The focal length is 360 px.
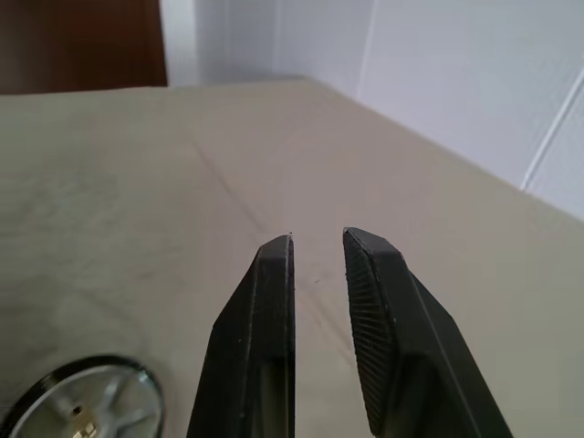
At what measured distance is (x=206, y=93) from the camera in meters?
0.823

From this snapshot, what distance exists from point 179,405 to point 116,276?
13.9cm

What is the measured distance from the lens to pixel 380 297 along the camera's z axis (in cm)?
6.8

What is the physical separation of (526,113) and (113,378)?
54.5 centimetres

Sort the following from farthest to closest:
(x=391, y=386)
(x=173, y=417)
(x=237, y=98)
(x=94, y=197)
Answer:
1. (x=237, y=98)
2. (x=94, y=197)
3. (x=173, y=417)
4. (x=391, y=386)

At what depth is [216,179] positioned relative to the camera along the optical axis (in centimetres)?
46.6

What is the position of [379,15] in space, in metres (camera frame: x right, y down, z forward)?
(0.169, -0.376, 0.660)

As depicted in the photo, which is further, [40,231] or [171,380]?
[40,231]

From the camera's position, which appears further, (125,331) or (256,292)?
(125,331)

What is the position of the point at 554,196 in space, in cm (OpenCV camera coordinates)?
(34.6, -2.9, 46.2)

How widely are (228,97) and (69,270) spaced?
0.590m

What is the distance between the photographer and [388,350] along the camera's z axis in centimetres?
6.2

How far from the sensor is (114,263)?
328mm

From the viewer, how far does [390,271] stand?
0.073 meters

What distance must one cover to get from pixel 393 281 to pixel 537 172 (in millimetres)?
513

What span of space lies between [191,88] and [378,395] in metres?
0.879

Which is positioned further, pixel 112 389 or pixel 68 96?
pixel 68 96

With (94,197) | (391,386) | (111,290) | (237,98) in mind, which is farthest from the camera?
(237,98)

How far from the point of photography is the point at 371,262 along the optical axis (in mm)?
76

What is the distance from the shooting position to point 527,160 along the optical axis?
479 millimetres

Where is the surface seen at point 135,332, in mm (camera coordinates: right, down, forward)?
(-115, 86, 271)

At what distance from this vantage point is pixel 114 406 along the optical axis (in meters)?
0.221

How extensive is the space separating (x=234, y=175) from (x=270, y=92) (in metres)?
0.420
